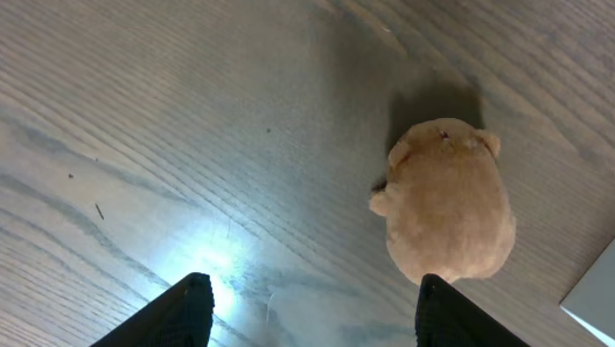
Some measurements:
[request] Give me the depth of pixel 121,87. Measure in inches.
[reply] 11.3
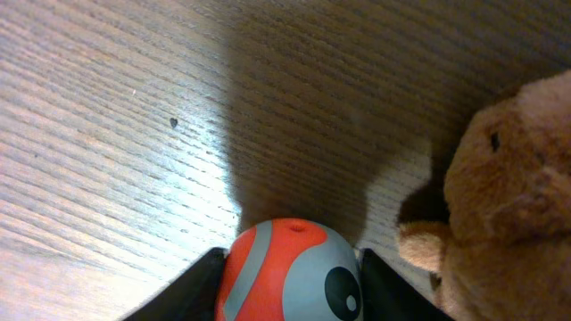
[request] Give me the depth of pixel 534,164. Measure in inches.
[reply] 2.4
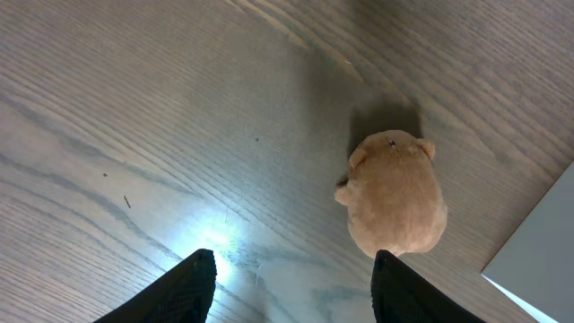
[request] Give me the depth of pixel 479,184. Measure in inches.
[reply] 12.0
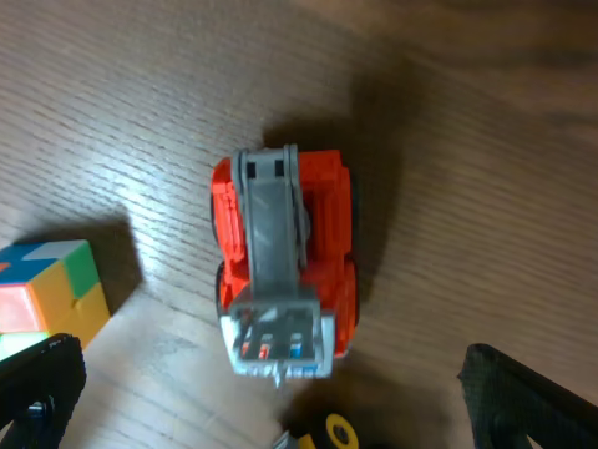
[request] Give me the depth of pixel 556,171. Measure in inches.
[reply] 7.4
